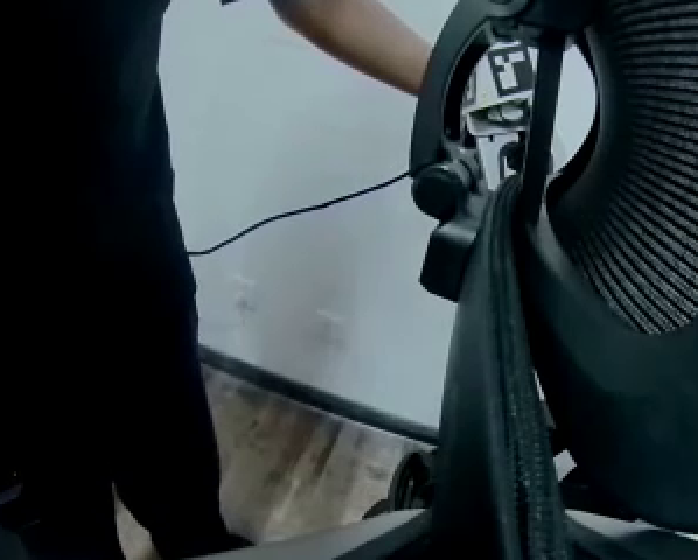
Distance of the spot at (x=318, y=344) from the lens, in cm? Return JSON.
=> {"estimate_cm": 116.2}
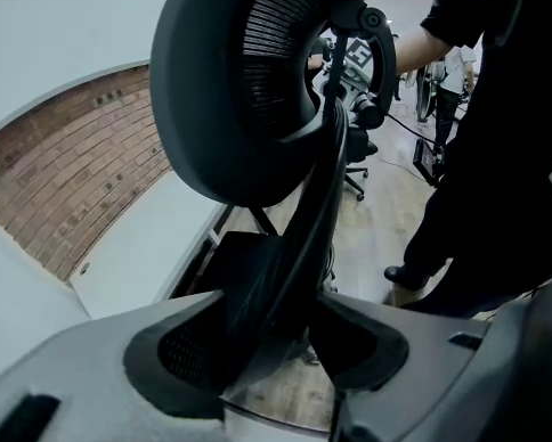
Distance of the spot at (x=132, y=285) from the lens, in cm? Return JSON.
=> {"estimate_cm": 41.1}
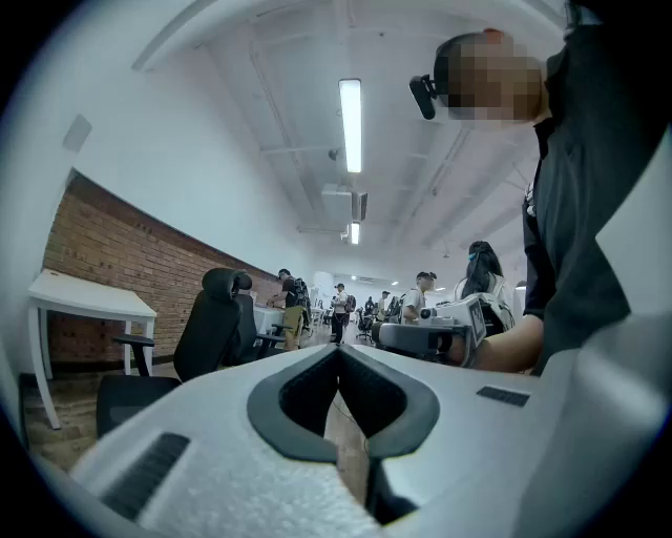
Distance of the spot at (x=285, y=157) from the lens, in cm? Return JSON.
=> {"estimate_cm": 227.4}
